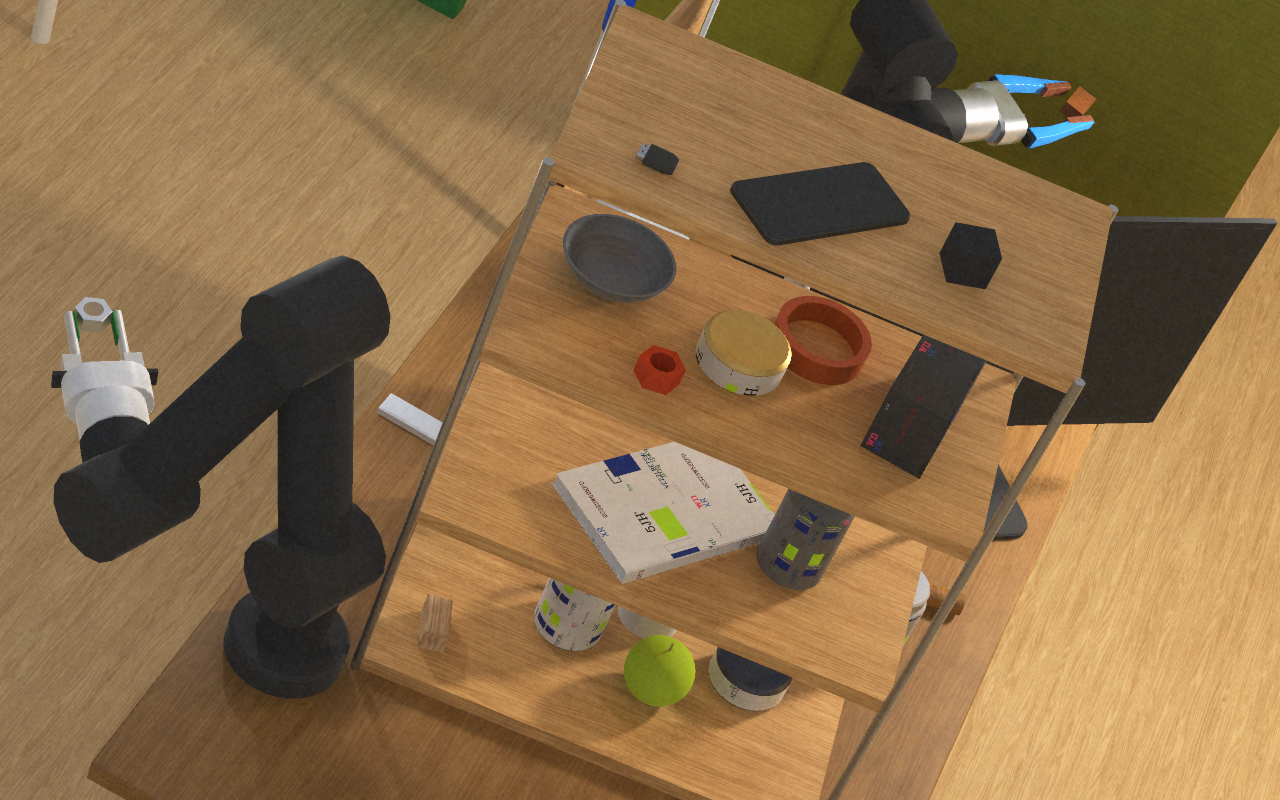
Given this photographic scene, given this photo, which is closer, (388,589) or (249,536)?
(388,589)

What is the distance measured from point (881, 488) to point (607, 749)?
0.467 m

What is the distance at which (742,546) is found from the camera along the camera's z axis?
284.2 centimetres

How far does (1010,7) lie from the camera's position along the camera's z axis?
336.8cm

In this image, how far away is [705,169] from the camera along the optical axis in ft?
8.208

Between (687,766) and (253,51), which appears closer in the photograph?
(687,766)

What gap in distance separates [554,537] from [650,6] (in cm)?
100.3

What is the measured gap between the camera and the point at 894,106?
122.69 inches

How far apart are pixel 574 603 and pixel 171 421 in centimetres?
48.9

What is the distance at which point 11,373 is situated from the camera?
3.879 meters

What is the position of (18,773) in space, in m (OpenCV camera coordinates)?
(-0.742, 0.446, 3.437)

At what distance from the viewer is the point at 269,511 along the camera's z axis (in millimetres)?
3850

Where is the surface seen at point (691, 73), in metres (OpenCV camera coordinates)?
(0.046, -0.294, 2.592)

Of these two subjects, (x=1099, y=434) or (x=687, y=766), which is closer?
(x=687, y=766)

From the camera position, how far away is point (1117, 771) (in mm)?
4003

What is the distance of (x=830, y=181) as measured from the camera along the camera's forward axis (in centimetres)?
253.1

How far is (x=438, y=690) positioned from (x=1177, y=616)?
66.44 inches
